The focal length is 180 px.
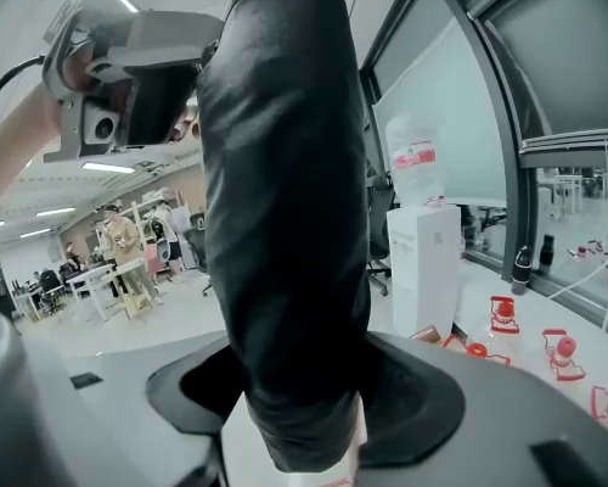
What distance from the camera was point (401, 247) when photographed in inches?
36.76

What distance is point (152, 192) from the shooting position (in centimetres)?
364.4

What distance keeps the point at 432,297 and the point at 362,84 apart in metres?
2.630

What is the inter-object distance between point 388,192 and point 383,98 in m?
1.256

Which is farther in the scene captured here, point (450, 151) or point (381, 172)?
point (381, 172)

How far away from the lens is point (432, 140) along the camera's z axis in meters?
0.689

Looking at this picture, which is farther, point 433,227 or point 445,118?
point 445,118

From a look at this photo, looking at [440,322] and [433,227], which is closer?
[433,227]

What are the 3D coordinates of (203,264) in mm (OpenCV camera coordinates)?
(-1361, 293, 2306)

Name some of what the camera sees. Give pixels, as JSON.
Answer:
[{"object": "folded umbrella", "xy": [276, 235]}]

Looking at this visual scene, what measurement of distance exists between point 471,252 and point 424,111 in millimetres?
1237

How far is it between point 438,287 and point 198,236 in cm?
237.0

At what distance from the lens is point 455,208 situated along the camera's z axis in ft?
2.418

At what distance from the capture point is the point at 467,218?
1295 mm

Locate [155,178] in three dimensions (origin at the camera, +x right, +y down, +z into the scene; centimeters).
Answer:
(-395.5, -171.9, 392.8)

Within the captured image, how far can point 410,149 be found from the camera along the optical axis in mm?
732

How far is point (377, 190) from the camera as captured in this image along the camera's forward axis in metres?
1.837

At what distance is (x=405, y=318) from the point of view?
0.997 metres
